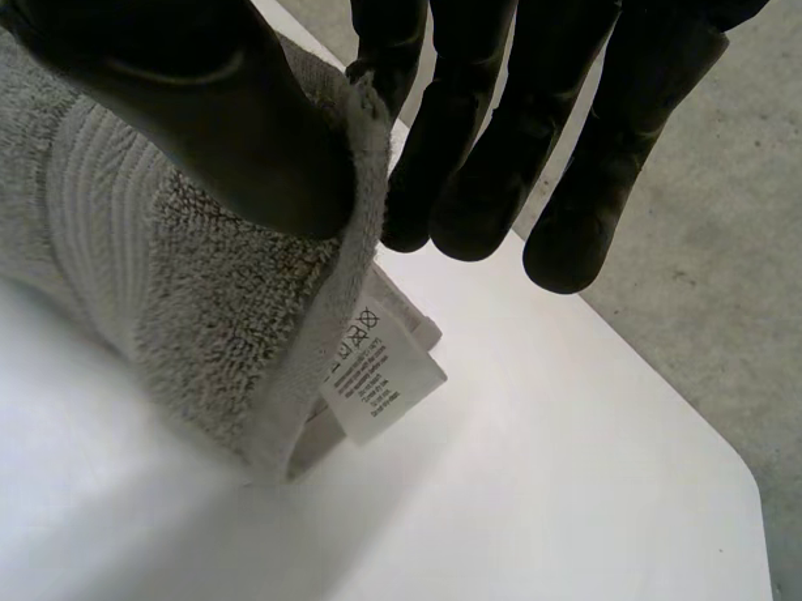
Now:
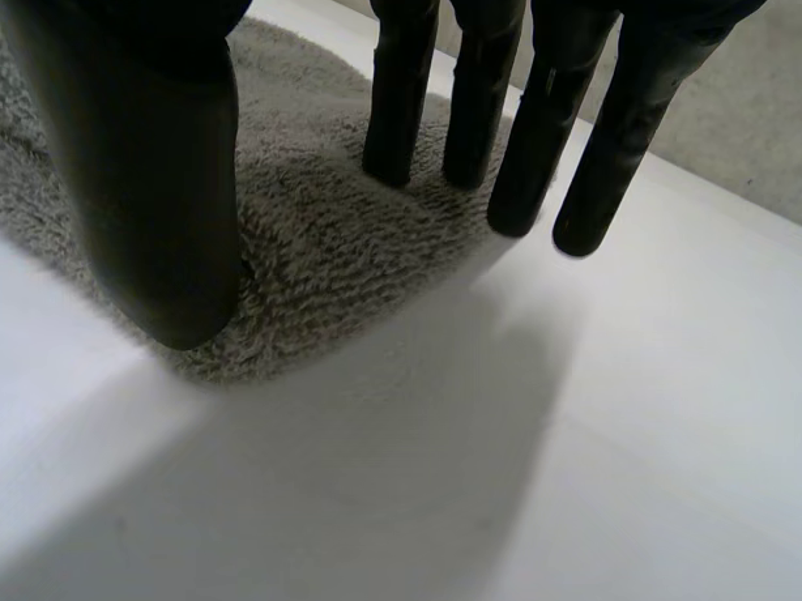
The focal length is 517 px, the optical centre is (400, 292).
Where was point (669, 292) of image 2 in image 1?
[432, 405]
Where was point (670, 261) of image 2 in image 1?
[458, 379]
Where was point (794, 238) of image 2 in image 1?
[619, 372]
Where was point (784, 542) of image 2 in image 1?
[361, 586]
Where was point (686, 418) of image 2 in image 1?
[358, 499]
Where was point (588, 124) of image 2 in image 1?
hidden
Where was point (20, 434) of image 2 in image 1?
out of view
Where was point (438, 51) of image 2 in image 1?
[403, 125]
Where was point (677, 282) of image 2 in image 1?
[446, 398]
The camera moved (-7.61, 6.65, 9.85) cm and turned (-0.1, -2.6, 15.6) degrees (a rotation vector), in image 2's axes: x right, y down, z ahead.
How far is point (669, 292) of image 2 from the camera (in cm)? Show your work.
Same point in image 1: (432, 405)
Lens distortion: small
Without the rotation = (432, 405) rotated by (0.1, 2.6, -15.6) degrees = (485, 389)
Parallax in x = 485 - 669 = -184 px
Pixels from centre = 485 - 400 = 85 px
Depth = (focal length * move right - pixels from centre * move ahead) / parallax = (517 * (-7.61) - 85 * 9.85) / (-184) = (-3934.37 - 837.25) / (-184) = -4771.62 / (-184) = 25.9 cm
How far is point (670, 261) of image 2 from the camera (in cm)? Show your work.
Same point in image 1: (458, 379)
Lens distortion: small
Without the rotation = (458, 379) rotated by (0.1, 2.6, -15.6) degrees = (503, 357)
Parallax in x = 503 - 670 = -167 px
Pixels from centre = 503 - 400 = 103 px
Depth = (focal length * move right - pixels from centre * move ahead) / parallax = (517 * (-7.61) - 103 * 9.85) / (-167) = (-3934.37 - 1014.55) / (-167) = -4948.92 / (-167) = 29.6 cm
